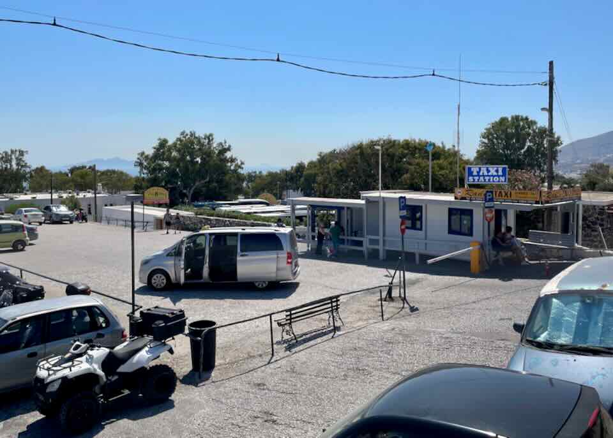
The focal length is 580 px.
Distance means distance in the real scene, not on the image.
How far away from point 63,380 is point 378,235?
16346 millimetres

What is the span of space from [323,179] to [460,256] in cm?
3017

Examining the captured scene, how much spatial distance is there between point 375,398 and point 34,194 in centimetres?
8238

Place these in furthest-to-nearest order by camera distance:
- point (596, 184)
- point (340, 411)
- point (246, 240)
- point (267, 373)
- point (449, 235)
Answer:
point (596, 184)
point (449, 235)
point (246, 240)
point (267, 373)
point (340, 411)

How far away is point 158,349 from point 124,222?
126ft

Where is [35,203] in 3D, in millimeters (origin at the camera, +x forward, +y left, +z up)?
(62344, 29376, 1695)

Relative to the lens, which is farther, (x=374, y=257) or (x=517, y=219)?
(x=517, y=219)

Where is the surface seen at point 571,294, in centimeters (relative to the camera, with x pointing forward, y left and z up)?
(738, -340, -97)

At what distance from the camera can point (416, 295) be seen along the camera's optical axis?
1533cm

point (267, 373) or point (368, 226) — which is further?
point (368, 226)

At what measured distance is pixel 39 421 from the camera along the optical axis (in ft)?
25.3

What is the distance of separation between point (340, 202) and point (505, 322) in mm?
12477

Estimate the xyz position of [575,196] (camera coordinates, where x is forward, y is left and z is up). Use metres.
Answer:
(20.52, -9.58, 0.79)

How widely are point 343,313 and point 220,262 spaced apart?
14.7ft

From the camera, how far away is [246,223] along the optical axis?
106 ft

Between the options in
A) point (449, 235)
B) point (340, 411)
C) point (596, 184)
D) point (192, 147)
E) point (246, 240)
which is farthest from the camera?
point (192, 147)

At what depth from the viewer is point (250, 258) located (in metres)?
16.2

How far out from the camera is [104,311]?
30.5 feet

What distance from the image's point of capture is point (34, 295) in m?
12.6

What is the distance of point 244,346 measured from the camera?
10828mm

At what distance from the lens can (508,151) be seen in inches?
2744

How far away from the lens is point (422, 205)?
21.6 m

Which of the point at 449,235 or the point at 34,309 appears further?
the point at 449,235
